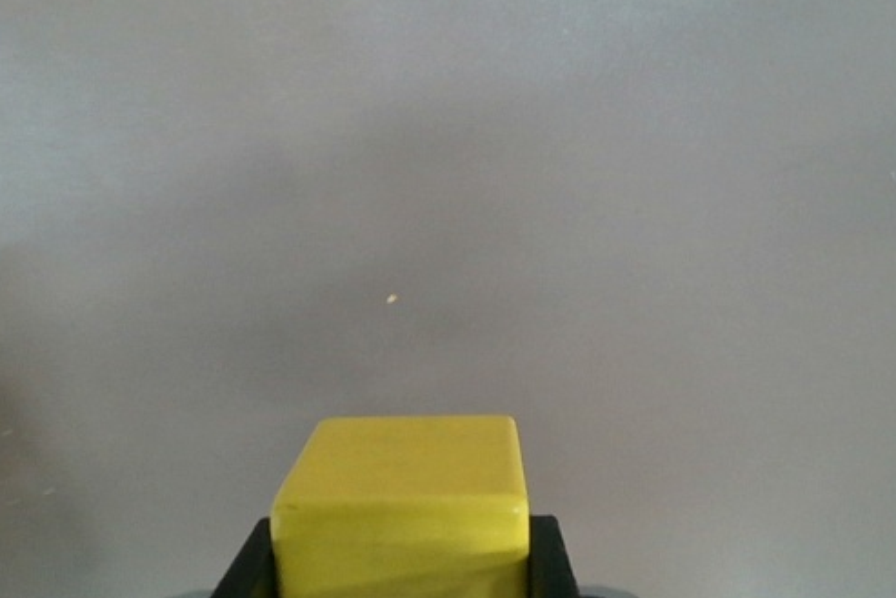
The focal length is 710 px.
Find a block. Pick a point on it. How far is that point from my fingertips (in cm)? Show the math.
Where the fingertips would meet: at (407, 549), depth ~ 16.4 cm
Block: at (400, 568), depth ~ 13.8 cm
Ahead = object depth - fingertip depth = 13.8 - 16.4 = -2.6 cm
Right of the fingertips ~ 0.0 cm
Down from the fingertips ~ -0.6 cm
Straight-line distance = sqrt(ahead**2 + right**2 + down**2) = sqrt((-2.6)**2 + 0.0**2 + (-0.6)**2) = 2.7 cm
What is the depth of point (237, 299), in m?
0.468
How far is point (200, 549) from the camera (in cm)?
54.3
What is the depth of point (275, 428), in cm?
49.9
